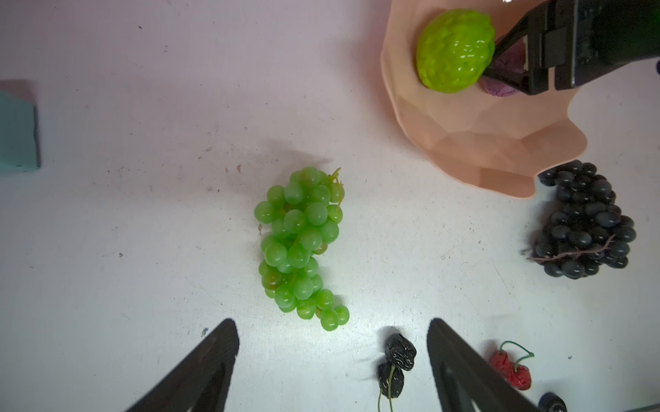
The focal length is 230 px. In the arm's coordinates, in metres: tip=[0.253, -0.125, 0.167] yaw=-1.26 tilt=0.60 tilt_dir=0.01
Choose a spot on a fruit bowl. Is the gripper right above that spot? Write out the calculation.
Fruit bowl: pixel (493, 140)
Going straight down, the gripper lands at: (303, 279)
Error right in the picture ≈ 0.237 m
Error up in the picture ≈ 0.141 m
Picture right, in the arm's axes = (cos(yaw), sin(yaw)) = (cos(-1.26), sin(-1.26)) = (0.306, -0.952)
Picture up, in the arm's axes = (-sin(yaw), cos(yaw)) = (0.952, 0.306)
Move = error right · picture right + error up · picture up = 0.237 · (0.306, -0.952) + 0.141 · (0.952, 0.306) = (0.207, -0.182) m
Target = tip + move = (0.253, -0.125) + (0.207, -0.182) = (0.460, -0.307) m
Distance to move = √(0.207² + (-0.182)²) = 0.276 m
Lined up (within 0.02 m)? 0.276 ≥ 0.02, so no
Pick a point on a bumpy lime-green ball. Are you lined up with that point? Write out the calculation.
Bumpy lime-green ball: pixel (457, 39)
Going straight down, the gripper lands at: (303, 279)
Error right in the picture ≈ 0.143 m
Error up in the picture ≈ 0.210 m
Picture right, in the arm's axes = (cos(yaw), sin(yaw)) = (cos(-1.26), sin(-1.26)) = (0.306, -0.952)
Picture up, in the arm's axes = (-sin(yaw), cos(yaw)) = (0.952, 0.306)
Move = error right · picture right + error up · picture up = 0.143 · (0.306, -0.952) + 0.210 · (0.952, 0.306) = (0.244, -0.072) m
Target = tip + move = (0.253, -0.125) + (0.244, -0.072) = (0.497, -0.197) m
Distance to move = √(0.244² + (-0.072)²) = 0.254 m
Lined up (within 0.02 m)? 0.254 ≥ 0.02, so no
